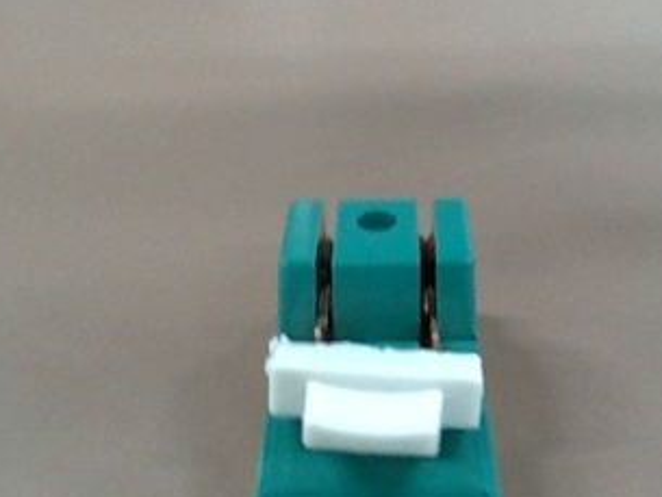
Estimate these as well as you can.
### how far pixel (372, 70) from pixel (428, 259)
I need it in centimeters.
22.7 cm or so.

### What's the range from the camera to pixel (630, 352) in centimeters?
Estimated at 21.6 cm.

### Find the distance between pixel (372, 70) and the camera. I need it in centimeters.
The depth is 39.7 cm.

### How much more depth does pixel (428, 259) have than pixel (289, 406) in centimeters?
About 3.6 cm further away.

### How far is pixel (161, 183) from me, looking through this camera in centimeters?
Around 31.1 cm.

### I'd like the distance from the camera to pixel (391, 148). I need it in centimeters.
32.7 cm or so.

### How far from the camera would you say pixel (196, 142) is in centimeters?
I'd say 33.8 cm.

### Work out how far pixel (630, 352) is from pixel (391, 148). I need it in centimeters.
My estimate is 14.0 cm.

